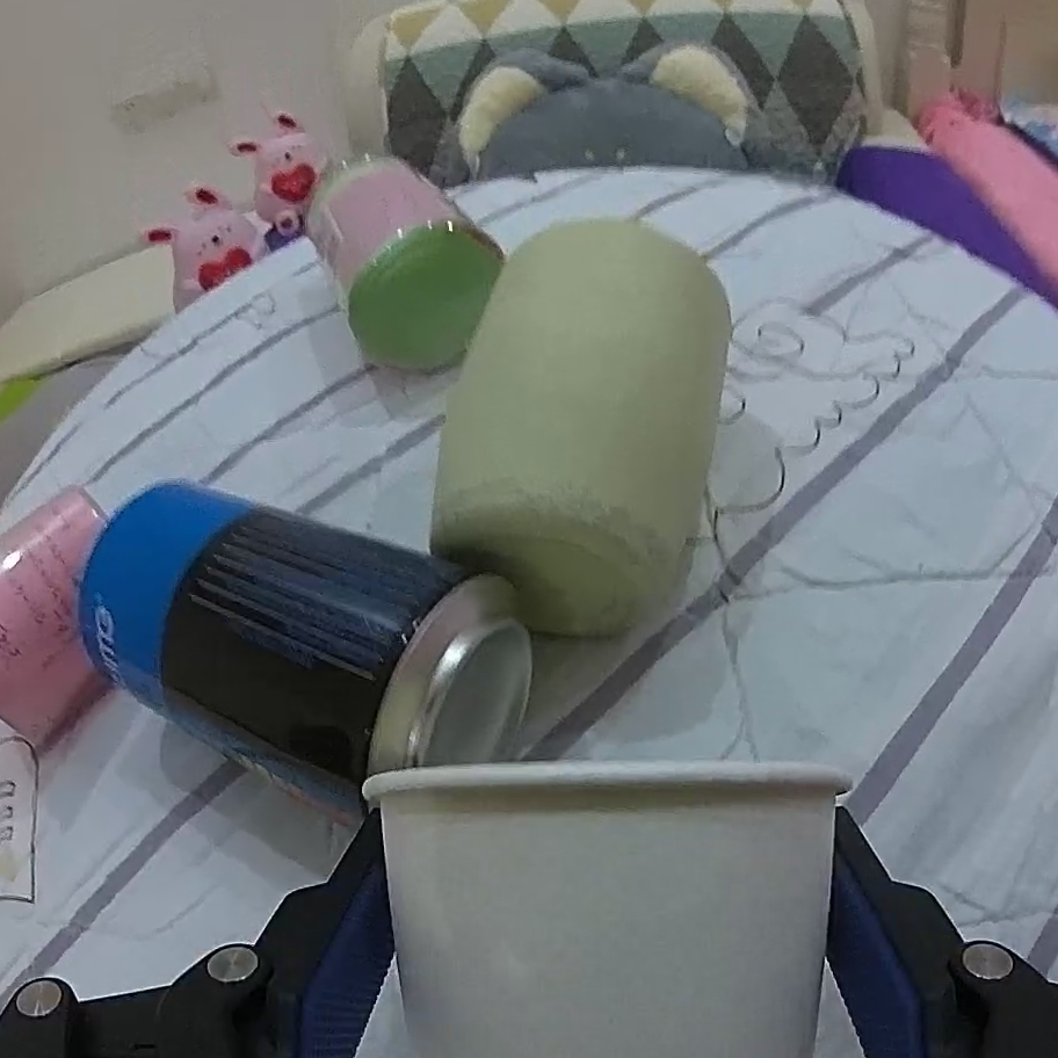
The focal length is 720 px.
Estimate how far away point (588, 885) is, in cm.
7.9
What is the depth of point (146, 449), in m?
0.27
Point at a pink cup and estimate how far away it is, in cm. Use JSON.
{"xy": [29, 615], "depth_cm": 16.0}
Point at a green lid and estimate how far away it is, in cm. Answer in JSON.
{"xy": [412, 266], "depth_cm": 22.8}
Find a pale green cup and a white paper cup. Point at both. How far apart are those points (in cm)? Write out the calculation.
Pale green cup: pixel (585, 442), depth ~ 15.3 cm
White paper cup: pixel (607, 1020), depth ~ 7.7 cm
Gap in the image plane ~ 8.8 cm
Depth gap = 15.3 - 7.7 = 7.6 cm
Distance = sqrt(gap in the image plane**2 + depth gap**2) = sqrt(8.8**2 + 7.6**2) = 11.6 cm
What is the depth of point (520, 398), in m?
0.16
